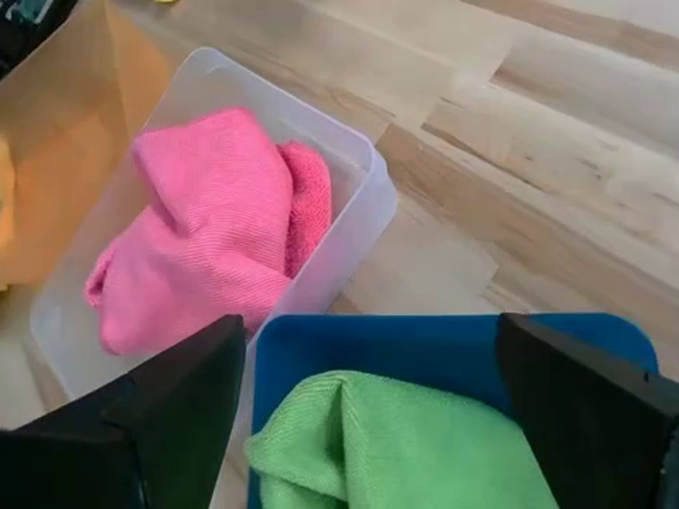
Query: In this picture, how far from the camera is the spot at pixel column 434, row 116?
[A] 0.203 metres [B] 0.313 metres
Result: B
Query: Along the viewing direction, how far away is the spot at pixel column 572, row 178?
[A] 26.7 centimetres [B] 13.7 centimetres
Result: A
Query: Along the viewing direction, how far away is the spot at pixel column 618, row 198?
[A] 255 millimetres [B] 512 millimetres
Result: A
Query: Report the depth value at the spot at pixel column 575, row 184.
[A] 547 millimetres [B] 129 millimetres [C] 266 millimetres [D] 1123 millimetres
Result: C
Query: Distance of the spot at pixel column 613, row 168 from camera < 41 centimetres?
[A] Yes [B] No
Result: A
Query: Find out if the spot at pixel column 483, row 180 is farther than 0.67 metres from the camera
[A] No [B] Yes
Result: A
